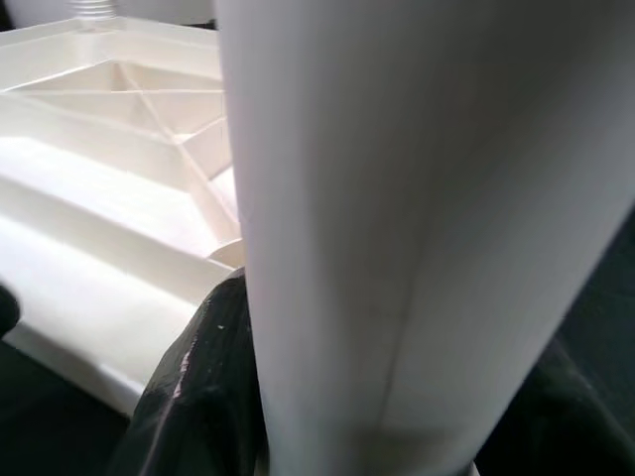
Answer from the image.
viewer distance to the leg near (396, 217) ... 0.050 metres.
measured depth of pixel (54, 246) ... 0.217 metres.
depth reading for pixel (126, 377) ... 0.163 metres.
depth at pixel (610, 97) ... 0.042 metres.
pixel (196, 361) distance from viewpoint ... 0.059 metres.
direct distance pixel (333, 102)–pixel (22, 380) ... 0.190 metres.
